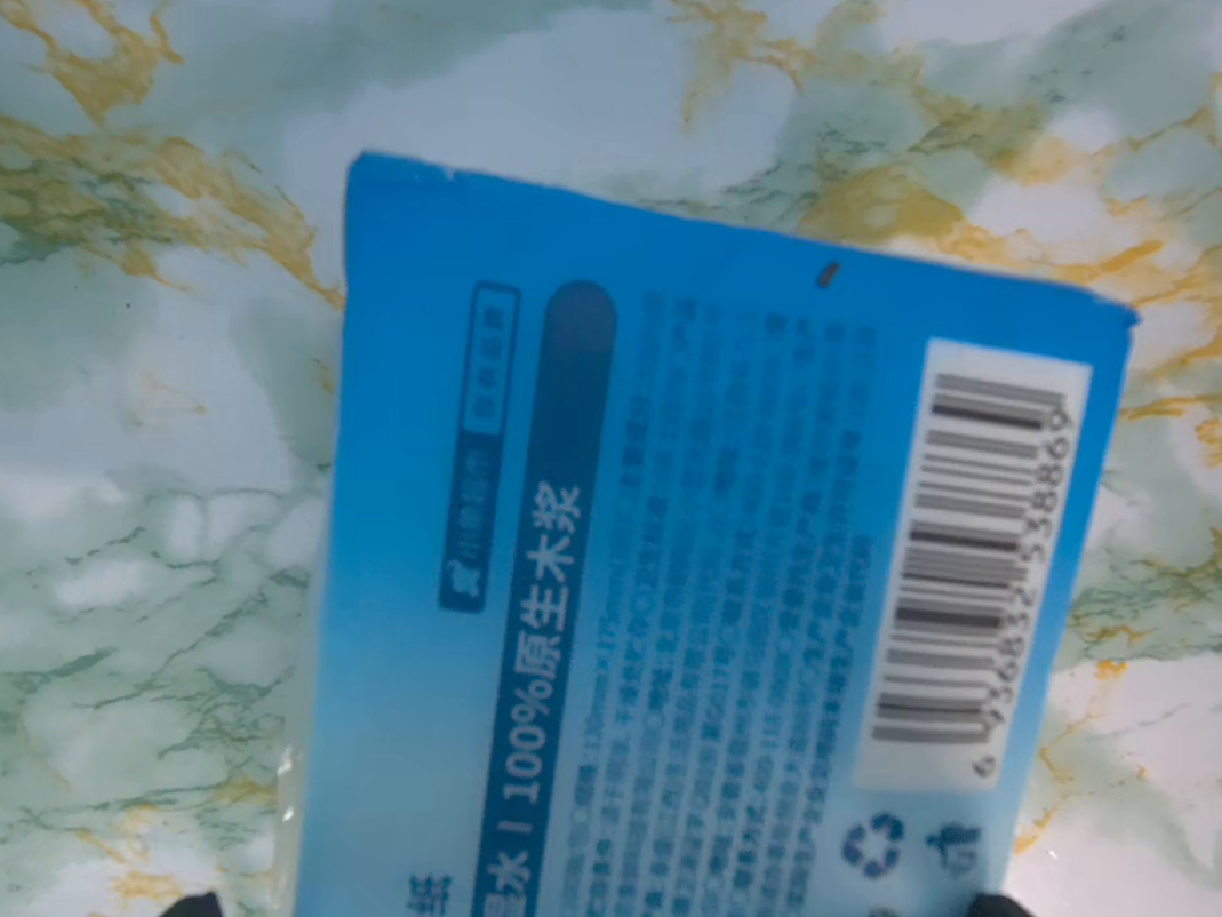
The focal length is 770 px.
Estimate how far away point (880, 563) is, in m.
0.08
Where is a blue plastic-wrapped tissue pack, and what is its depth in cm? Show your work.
Pixel: (691, 630)
Opposite edges: (315, 692), (1028, 759)
Size in pixels = √((1028 - 315)² + (759 - 692)²) = 716 px
Physical size ≈ 7.8 cm
Distance from the camera = focal length × physical size / size in pixels = 770 × 7.8 / 716 = 8.4 cm
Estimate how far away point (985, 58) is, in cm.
14.1
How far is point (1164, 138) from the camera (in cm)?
14.6
